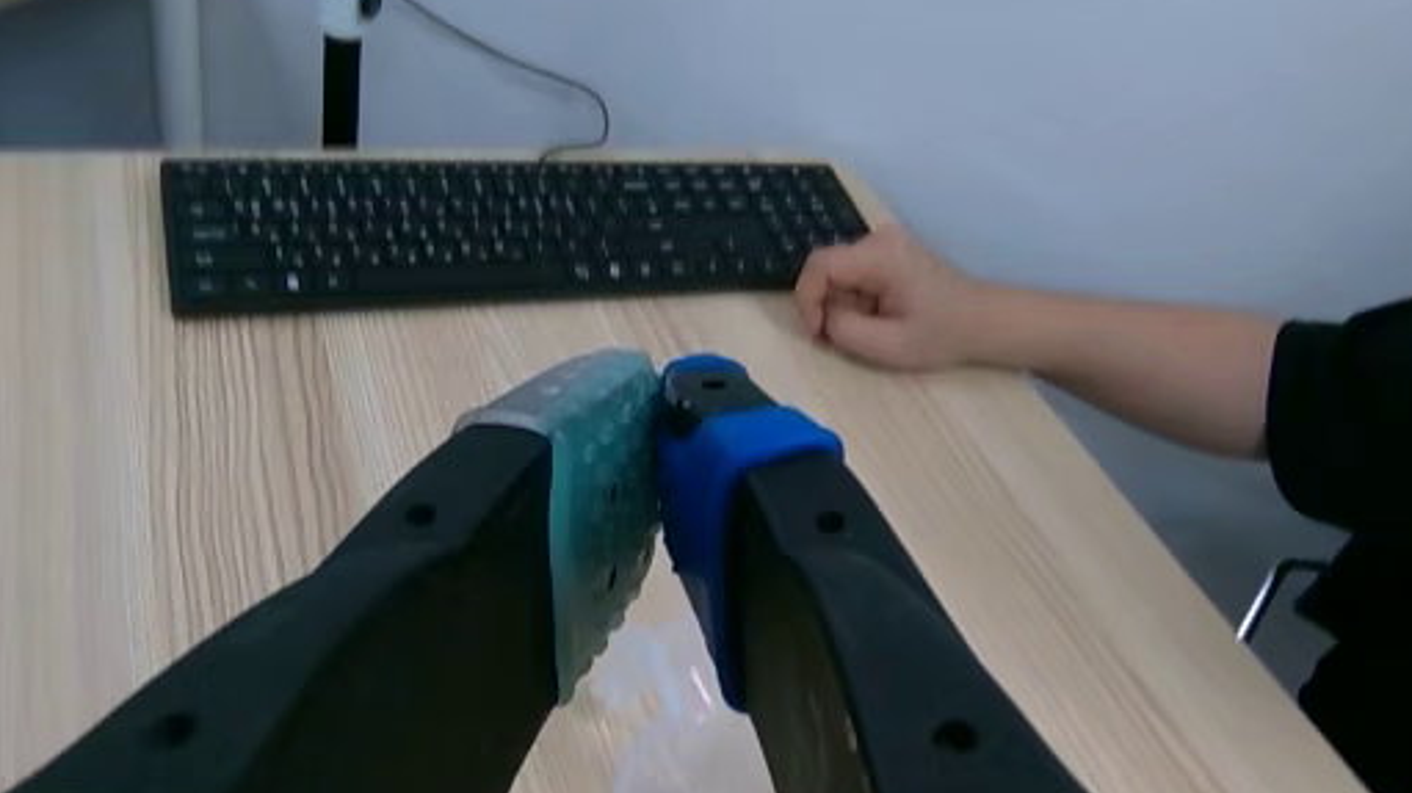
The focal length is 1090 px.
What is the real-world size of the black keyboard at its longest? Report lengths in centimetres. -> 40.7 centimetres
